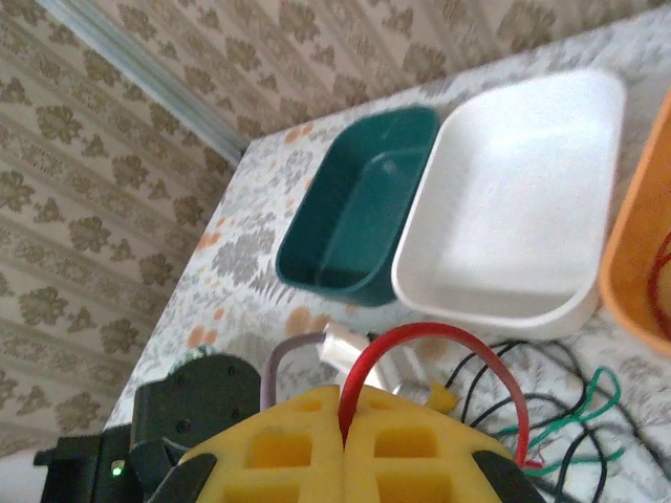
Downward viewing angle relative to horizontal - 39 deg
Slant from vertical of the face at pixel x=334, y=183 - 6 deg
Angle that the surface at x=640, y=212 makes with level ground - 83 deg
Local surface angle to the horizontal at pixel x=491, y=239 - 1 deg
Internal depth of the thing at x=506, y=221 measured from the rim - 6.3 centimeters
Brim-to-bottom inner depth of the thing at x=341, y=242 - 6.3 centimeters
